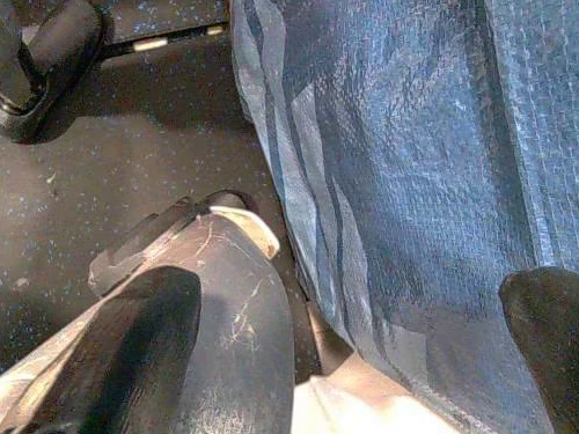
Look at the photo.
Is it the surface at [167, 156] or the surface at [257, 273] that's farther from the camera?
the surface at [167, 156]
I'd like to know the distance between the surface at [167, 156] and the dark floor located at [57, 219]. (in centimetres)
16.8 cm
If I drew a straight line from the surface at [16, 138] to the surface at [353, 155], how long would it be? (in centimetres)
52.7 cm
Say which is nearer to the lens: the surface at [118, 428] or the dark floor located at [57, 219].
the surface at [118, 428]
